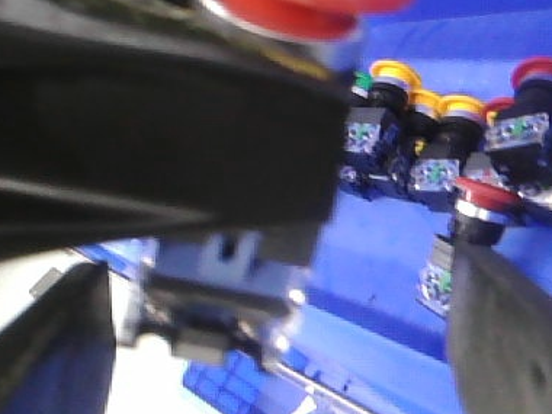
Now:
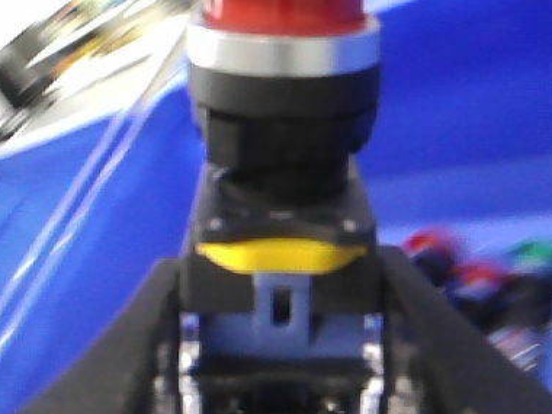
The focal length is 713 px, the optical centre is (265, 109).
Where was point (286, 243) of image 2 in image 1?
moved
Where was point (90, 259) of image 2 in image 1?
hidden
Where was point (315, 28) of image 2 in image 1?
moved
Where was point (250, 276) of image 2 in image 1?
moved
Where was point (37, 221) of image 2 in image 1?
hidden
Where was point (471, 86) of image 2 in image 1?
out of view
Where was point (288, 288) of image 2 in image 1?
moved
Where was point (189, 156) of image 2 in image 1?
out of view
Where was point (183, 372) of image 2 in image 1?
moved
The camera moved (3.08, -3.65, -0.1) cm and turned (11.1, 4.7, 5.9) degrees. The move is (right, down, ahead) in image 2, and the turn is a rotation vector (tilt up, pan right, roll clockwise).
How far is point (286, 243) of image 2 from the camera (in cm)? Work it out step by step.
In image 1: it moved, so can't triangulate
Depth by eye ≈ 9.4 cm
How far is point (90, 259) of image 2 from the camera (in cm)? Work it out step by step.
In image 1: hidden, so can't triangulate
Depth by eye ≈ 54.3 cm
